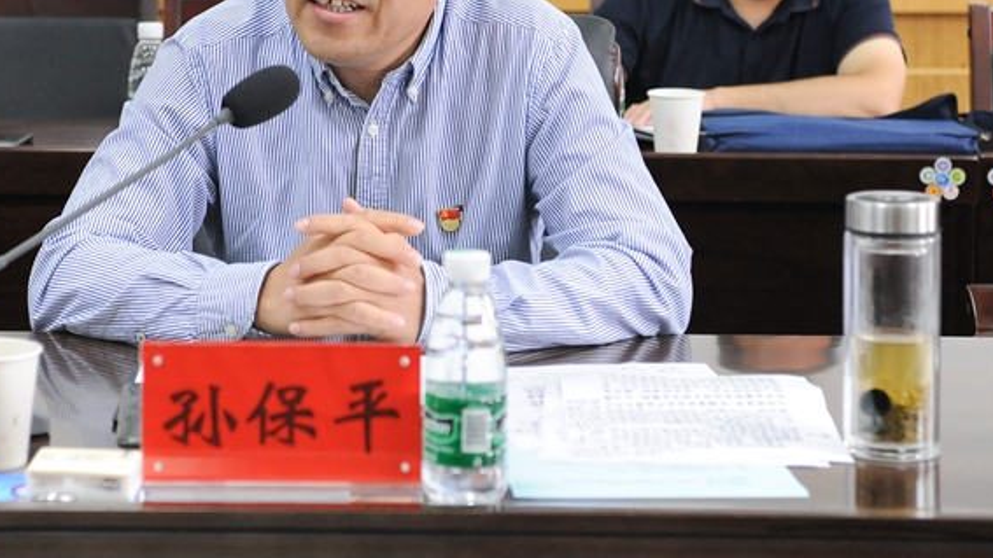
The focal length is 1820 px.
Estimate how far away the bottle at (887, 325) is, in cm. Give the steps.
Opposite edges: (892, 190), (892, 461)
Real size ≈ 20.8 cm
Apparent size = 461 - 190 = 271 px
Distance from the camera = focal length * real size / apparent size = 1820 * 20.8 / 271 = 139.7 cm
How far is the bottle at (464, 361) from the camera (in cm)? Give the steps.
Opposite edges: (464, 250), (464, 505)
Real size ≈ 17.9 cm
Apparent size = 505 - 250 = 255 px
Distance from the camera = focal length * real size / apparent size = 1820 * 17.9 / 255 = 127.8 cm
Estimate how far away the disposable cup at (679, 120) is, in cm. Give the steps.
Opposite edges: (676, 88), (676, 153)
Real size ≈ 8.7 cm
Apparent size = 153 - 88 = 65 px
Distance from the camera = focal length * real size / apparent size = 1820 * 8.7 / 65 = 243.6 cm
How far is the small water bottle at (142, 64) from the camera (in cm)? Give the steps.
Opposite edges: (145, 21), (130, 99)
Real size ≈ 10.9 cm
Apparent size = sqrt((145 - 130)^2 + (99 - 21)^2) = 79 px
Distance from the camera = focal length * real size / apparent size = 1820 * 10.9 / 79 = 251.1 cm
